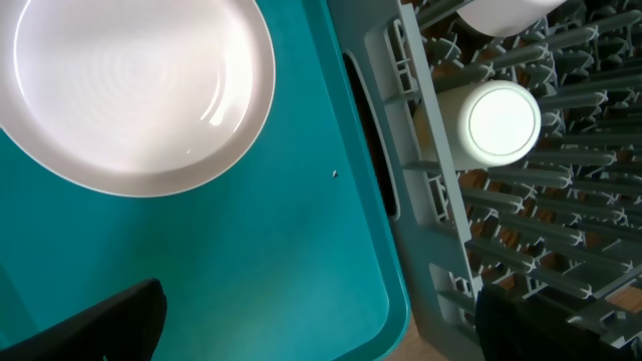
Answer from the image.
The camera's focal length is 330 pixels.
* **the white plate at [131, 90] range from camera:** 240 millimetres
* **measured depth of pixel [125, 15]:** 234 millimetres
* **pixel [54, 273] distance from viewpoint:** 240 millimetres
* **closer one (pixel [516, 110], pixel [528, 312]):** pixel [528, 312]
* **closer to viewer pixel [393, 23] vs pixel [354, 142]:** pixel [393, 23]
* **camera range to pixel [98, 15]:** 229 millimetres
